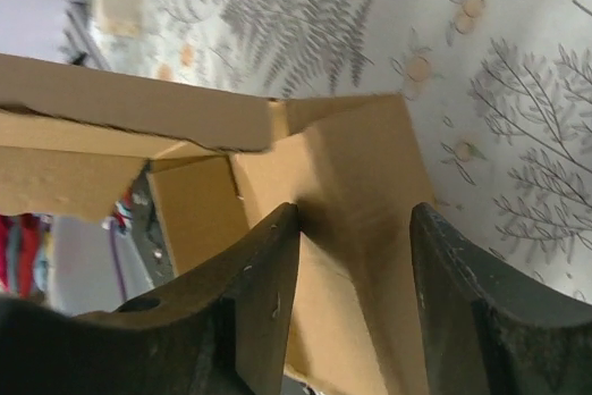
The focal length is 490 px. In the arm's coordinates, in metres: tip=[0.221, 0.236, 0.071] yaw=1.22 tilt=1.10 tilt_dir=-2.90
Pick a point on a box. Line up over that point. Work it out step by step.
Box: pixel (33, 152)
Where the gripper would land: (354, 212)
Offset right in the picture ≈ -0.185 m
Offset up in the picture ≈ 0.016 m
Picture right, in the arm's axes = (cos(yaw), sin(yaw)) = (cos(1.22), sin(1.22)) = (0.344, 0.939)
Picture up, in the arm's axes = (-sin(yaw), cos(yaw)) = (-0.939, 0.344)
Move = offset right × picture right + offset up × picture up = -0.185 × (0.344, 0.939) + 0.016 × (-0.939, 0.344) = (-0.079, -0.168) m
Target = tip + move = (0.221, 0.236) + (-0.079, -0.168) = (0.142, 0.068) m
Length of the move = √((-0.079)² + (-0.168)²) = 0.186 m
Lined up before moving (within 0.02 m)? 0.186 ≥ 0.02, so no
